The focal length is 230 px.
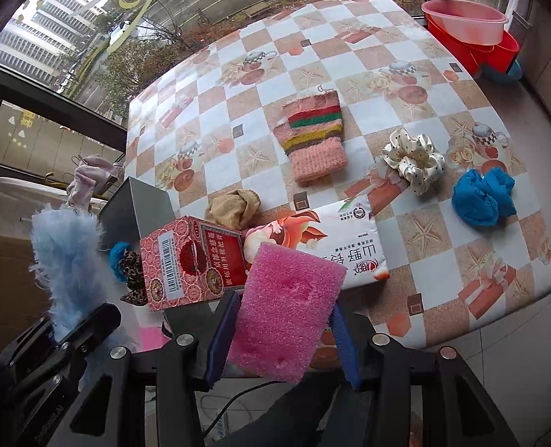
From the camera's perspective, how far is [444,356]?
0.184 feet

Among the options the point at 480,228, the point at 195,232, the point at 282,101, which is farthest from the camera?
the point at 282,101

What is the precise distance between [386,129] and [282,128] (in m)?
0.159

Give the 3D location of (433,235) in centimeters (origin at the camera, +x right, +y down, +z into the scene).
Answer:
(20.0, 1.2, 24.8)

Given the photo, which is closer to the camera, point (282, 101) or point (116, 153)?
point (282, 101)

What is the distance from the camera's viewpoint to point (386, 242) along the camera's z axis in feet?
0.885

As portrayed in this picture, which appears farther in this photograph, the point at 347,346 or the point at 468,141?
the point at 468,141

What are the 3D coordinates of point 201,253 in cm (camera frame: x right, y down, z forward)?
(-6.5, 2.6, 19.8)

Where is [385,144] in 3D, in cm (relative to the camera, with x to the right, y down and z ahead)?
(15.3, -11.3, 28.9)

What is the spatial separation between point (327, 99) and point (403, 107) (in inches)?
4.71

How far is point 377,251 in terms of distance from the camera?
214 millimetres

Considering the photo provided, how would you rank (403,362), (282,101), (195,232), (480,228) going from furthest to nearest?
(282,101) → (480,228) → (195,232) → (403,362)

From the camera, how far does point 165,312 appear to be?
253mm

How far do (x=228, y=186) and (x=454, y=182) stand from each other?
341 mm

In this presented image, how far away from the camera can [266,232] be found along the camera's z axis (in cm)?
26.0

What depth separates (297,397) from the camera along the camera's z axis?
0.447m

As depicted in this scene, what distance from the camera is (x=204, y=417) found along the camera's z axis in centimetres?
88.0

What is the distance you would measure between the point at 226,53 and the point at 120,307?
60.9cm

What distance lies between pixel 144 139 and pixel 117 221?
22.0 cm

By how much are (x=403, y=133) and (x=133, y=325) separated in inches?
22.31

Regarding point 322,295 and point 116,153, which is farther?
point 116,153

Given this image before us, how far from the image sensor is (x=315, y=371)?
0.872 ft

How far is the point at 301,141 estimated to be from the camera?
1.074 feet
